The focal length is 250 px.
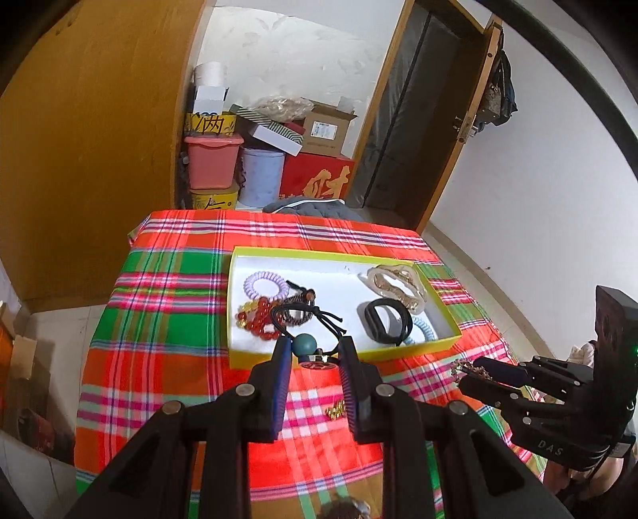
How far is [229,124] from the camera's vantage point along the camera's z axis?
73.8cm

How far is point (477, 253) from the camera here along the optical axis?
165.2 centimetres

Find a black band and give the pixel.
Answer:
(388, 325)

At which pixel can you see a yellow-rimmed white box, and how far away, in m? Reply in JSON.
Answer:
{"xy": [446, 343], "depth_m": 0.272}

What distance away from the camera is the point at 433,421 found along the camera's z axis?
0.065 m

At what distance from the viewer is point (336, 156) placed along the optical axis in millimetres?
1141

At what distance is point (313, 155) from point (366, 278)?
3.009 feet

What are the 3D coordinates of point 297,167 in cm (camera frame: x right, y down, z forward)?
(-9.2, -52.0, 106.6)

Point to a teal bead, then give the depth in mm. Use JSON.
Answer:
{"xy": [304, 345], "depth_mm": 123}

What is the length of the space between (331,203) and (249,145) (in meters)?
0.449

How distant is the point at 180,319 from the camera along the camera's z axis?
229 mm

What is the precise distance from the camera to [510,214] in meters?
1.333

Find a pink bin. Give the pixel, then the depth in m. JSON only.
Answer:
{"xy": [211, 161], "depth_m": 0.763}

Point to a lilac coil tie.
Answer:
[264,284]

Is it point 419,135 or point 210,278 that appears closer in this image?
point 210,278

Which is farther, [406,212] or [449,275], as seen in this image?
[406,212]

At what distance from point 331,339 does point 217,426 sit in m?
0.209

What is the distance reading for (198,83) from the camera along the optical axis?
0.591 metres

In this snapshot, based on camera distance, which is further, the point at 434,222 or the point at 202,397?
the point at 434,222

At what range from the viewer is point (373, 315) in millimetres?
284

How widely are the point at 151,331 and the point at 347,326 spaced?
0.717 ft

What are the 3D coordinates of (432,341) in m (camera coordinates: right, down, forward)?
(0.134, 0.073, 0.256)
